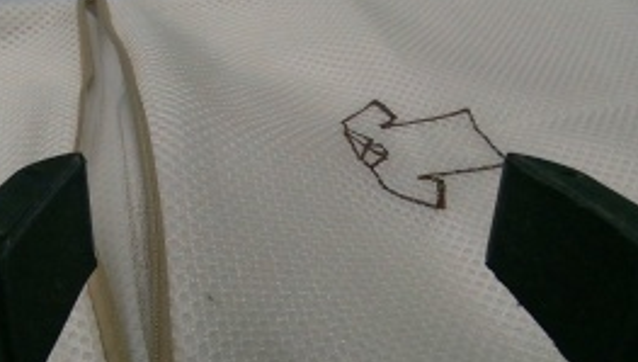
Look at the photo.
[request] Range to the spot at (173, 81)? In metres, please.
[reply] 0.213 metres
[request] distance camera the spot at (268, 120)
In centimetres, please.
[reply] 22.1 centimetres
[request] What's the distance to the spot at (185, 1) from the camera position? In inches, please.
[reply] 11.1 inches
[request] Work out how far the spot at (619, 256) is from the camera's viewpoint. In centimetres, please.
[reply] 7.8 centimetres
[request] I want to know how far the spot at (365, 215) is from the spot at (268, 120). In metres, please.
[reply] 0.059 metres
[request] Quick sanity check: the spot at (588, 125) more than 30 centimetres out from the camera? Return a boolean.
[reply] False
